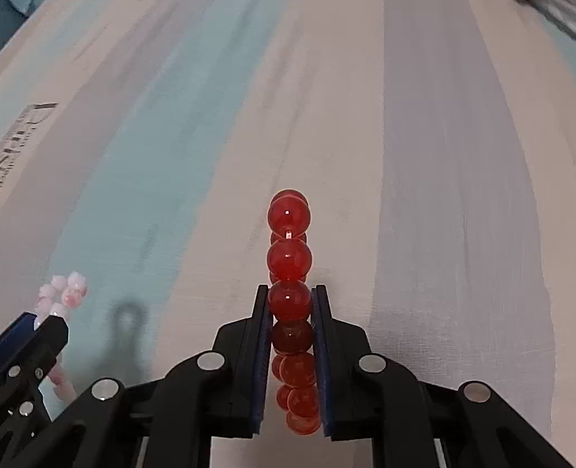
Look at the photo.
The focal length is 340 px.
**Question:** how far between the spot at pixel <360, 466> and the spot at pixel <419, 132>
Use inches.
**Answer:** distance from the spot at pixel <360, 466> to the spot at pixel <419, 132> is roughly 11.1 in

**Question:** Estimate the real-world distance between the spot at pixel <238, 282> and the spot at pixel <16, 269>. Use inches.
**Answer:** distance from the spot at pixel <238, 282> to the spot at pixel <16, 269> is roughly 10.1 in

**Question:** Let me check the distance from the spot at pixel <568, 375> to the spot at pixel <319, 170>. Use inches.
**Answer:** The spot at pixel <568, 375> and the spot at pixel <319, 170> sit about 10.7 in from each other.

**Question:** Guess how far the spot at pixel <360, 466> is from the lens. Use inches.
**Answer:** By my estimate, the spot at pixel <360, 466> is 7.1 in from the camera.

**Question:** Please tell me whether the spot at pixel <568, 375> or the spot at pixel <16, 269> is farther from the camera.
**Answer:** Between the spot at pixel <568, 375> and the spot at pixel <16, 269>, the object deeper in the scene is the spot at pixel <16, 269>.

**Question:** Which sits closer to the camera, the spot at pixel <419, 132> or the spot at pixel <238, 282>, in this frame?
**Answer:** Out of the spot at pixel <419, 132> and the spot at pixel <238, 282>, closest to the camera is the spot at pixel <238, 282>.

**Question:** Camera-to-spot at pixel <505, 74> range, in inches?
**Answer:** The estimated depth of the spot at pixel <505, 74> from the camera is 12.9 in.

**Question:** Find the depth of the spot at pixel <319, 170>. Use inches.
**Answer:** By my estimate, the spot at pixel <319, 170> is 11.4 in from the camera.

